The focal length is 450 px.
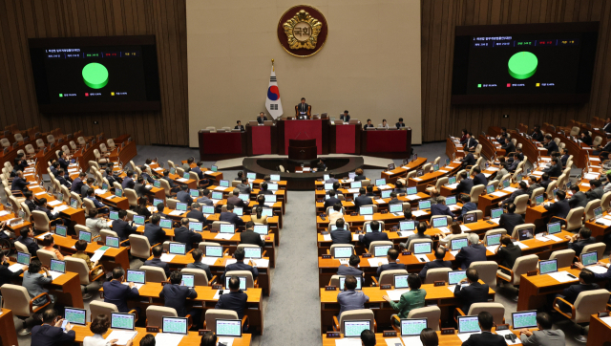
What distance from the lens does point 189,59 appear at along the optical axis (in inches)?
770

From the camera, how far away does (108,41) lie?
64.9ft

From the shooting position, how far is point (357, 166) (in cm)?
1614

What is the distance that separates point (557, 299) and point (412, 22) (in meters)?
14.8

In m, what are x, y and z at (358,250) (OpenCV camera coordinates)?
(1.05, 1.54, 8.88)

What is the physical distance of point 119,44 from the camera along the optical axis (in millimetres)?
19828

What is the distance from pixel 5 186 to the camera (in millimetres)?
12289

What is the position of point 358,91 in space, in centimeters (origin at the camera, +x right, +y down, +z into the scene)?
(234, -361, 1980)

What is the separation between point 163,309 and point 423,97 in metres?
17.0

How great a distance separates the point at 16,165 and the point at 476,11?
61.4 ft

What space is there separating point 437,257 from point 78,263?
19.7 ft

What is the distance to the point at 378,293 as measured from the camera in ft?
21.6

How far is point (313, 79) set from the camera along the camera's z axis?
19.7 meters

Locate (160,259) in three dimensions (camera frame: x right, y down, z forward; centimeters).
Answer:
(-252, 151, 782)

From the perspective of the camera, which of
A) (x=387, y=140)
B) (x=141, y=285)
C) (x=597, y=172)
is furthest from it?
(x=387, y=140)

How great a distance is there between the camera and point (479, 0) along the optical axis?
19.1 meters

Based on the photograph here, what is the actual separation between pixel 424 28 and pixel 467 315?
1637 centimetres

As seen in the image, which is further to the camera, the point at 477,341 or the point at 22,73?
the point at 22,73

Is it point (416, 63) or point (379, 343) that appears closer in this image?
point (379, 343)

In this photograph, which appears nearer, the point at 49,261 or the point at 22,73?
the point at 49,261

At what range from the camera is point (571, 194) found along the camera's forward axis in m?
10.6

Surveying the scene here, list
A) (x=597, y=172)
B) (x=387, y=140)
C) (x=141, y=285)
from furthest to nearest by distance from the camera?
(x=387, y=140) > (x=597, y=172) > (x=141, y=285)

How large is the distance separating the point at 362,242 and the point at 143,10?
1642cm
